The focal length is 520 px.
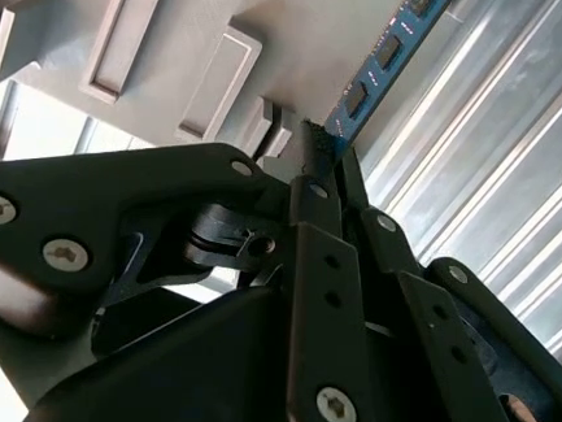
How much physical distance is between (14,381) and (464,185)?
0.251 m

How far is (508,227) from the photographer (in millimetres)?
292

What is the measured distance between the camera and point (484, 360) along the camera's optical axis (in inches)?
4.28

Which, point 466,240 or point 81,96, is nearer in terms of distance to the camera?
point 81,96

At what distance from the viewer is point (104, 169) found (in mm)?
95

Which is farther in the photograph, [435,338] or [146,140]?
[146,140]

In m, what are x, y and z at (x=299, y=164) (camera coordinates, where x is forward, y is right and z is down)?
(0.144, 0.005, -0.013)

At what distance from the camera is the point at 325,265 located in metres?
0.094

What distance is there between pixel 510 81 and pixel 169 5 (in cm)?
16.4

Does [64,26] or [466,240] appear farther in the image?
[466,240]

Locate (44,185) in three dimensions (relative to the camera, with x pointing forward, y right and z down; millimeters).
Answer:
(85, -39, -4)

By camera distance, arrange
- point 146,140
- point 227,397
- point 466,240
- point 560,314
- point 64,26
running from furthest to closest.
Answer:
point 560,314
point 466,240
point 146,140
point 64,26
point 227,397

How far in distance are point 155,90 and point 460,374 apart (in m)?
0.200

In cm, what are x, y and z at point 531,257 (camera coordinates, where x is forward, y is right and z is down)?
(30.3, 14.8, 2.8)

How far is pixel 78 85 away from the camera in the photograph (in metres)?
0.229

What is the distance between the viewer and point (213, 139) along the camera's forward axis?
9.58 inches

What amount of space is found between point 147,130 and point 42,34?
62 mm

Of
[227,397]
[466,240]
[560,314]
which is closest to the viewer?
[227,397]

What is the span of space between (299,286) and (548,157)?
0.232m

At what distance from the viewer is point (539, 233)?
0.961ft

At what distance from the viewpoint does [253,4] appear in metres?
0.221

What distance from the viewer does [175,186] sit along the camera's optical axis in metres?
0.101
